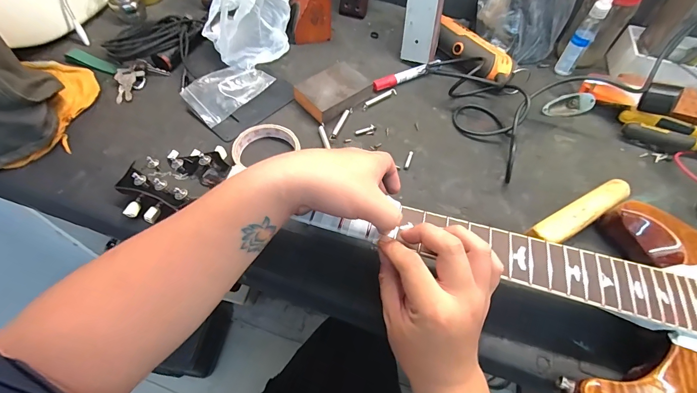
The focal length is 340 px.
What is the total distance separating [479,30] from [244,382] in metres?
1.063

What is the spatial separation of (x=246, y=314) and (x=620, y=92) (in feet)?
3.414

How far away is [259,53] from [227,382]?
89.9 centimetres

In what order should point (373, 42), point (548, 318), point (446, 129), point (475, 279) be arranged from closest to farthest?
point (475, 279), point (548, 318), point (446, 129), point (373, 42)

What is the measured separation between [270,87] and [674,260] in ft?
1.751

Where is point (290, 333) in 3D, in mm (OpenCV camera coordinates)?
(-181, 425, 1051)

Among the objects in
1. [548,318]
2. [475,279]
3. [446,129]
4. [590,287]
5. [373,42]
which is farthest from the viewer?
[373,42]

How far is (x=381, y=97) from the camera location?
1.739 ft

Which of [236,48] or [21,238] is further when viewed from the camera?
[21,238]

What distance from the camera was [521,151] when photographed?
1.609ft

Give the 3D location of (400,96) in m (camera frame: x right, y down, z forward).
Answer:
(0.082, -0.158, 0.538)

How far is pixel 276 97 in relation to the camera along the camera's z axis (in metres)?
0.508

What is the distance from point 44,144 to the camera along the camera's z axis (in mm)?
434

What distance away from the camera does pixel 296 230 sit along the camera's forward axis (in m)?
0.406

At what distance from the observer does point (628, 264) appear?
33.2 cm

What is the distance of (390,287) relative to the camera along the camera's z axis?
1.025ft

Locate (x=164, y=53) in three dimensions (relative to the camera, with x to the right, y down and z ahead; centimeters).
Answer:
(-28.6, -22.2, 52.7)

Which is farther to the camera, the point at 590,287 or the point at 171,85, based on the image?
the point at 171,85

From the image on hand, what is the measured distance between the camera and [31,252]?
2.433 feet

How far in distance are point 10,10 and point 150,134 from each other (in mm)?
268

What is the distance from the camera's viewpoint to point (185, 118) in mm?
484

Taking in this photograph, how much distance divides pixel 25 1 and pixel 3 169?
0.258 meters

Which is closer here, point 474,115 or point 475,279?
point 475,279
